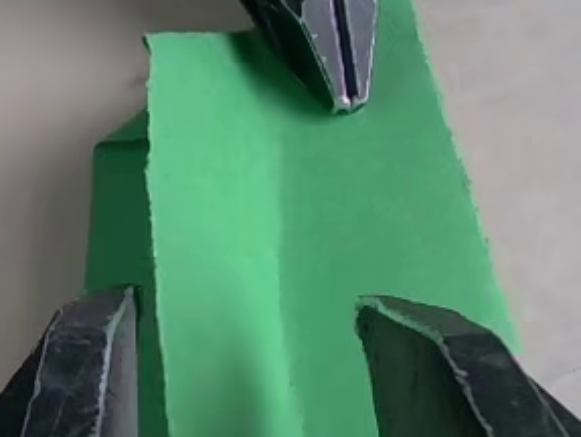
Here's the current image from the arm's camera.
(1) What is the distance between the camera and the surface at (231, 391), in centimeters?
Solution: About 12 cm from the camera.
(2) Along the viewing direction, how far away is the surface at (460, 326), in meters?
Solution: The camera is 0.08 m from the surface at (460, 326).
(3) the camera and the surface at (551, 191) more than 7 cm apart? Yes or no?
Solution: Yes.
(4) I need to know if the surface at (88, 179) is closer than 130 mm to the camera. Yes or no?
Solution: No.
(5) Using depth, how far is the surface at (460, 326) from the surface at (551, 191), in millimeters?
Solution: About 97 mm apart.
